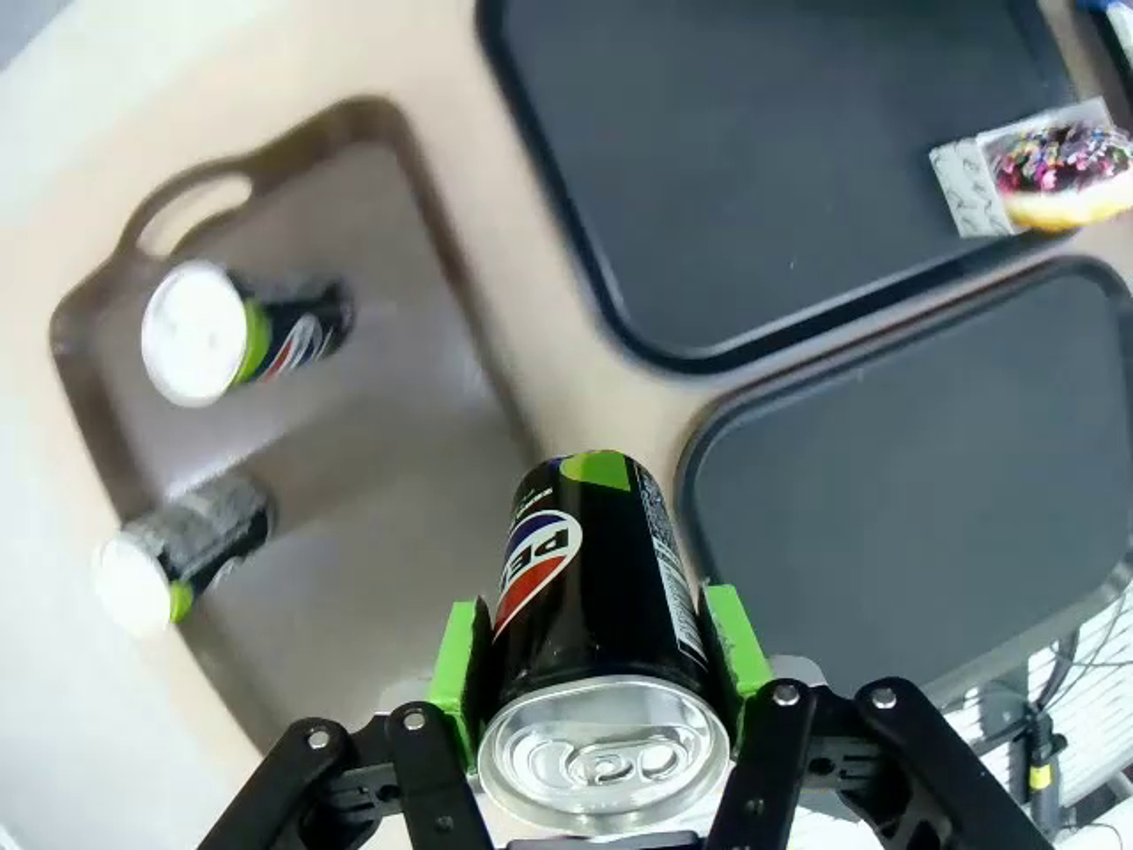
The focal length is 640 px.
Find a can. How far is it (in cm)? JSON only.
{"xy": [604, 742], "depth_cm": 10.7}
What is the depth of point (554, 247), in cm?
32.3
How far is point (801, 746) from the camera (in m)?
0.088
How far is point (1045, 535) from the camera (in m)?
0.347
